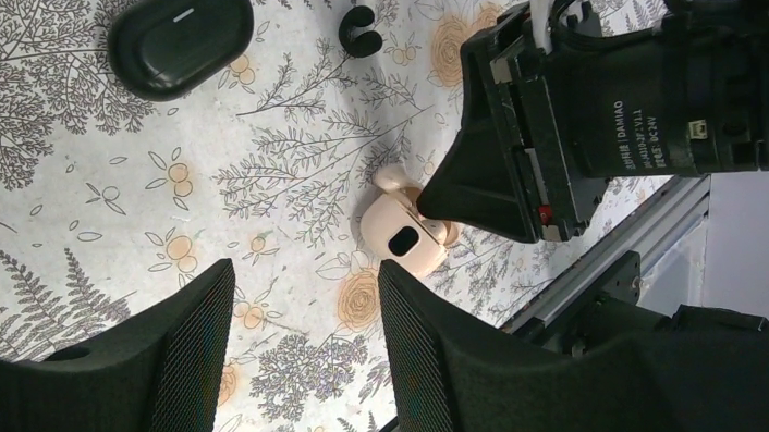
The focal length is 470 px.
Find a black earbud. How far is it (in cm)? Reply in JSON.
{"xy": [362, 46], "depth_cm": 25.7}
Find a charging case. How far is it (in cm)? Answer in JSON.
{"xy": [179, 35], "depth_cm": 18.8}
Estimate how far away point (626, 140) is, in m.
0.17
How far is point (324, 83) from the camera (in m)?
0.26
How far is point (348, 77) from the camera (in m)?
0.27
